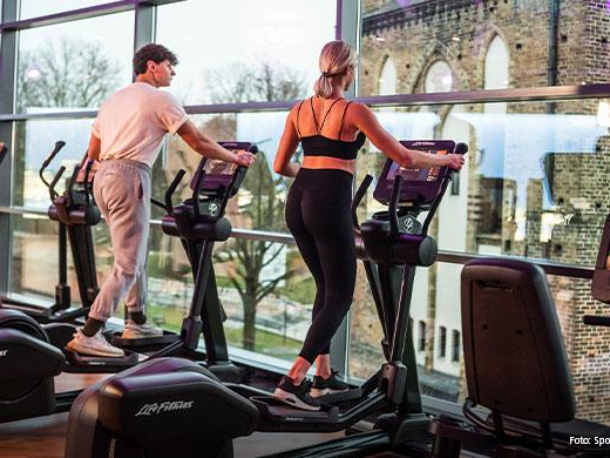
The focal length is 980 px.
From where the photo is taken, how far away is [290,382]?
3.94 meters

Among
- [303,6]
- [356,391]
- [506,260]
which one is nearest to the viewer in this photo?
[506,260]

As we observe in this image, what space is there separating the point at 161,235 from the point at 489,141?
130 inches

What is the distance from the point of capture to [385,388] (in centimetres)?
414

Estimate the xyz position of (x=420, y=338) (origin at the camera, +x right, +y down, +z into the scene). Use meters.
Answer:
(0.77, 0.73, 6.56)

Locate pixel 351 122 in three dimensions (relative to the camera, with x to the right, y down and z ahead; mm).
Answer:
(185, -425, 3924)

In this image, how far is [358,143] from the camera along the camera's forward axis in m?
4.02

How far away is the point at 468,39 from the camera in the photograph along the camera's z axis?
5.97m

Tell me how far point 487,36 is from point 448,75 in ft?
1.81

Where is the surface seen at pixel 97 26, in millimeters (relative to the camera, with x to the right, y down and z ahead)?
(-1722, -1684, 8037)

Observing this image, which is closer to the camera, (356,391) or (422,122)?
(356,391)

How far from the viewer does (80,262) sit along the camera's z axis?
255 inches

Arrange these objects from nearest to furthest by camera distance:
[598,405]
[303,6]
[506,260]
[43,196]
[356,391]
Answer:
[506,260] < [356,391] < [598,405] < [303,6] < [43,196]

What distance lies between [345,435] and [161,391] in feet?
5.29

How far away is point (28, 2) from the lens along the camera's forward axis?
8.37m

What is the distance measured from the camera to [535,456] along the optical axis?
3222 millimetres

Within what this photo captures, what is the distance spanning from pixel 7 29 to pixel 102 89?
1.00 metres

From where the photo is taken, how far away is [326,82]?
13.1ft

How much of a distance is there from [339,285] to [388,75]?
2948 mm

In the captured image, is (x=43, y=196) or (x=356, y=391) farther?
(x=43, y=196)

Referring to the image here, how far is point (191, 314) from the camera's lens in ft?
17.0

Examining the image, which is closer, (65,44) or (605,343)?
(605,343)

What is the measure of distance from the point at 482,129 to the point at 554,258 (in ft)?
3.14
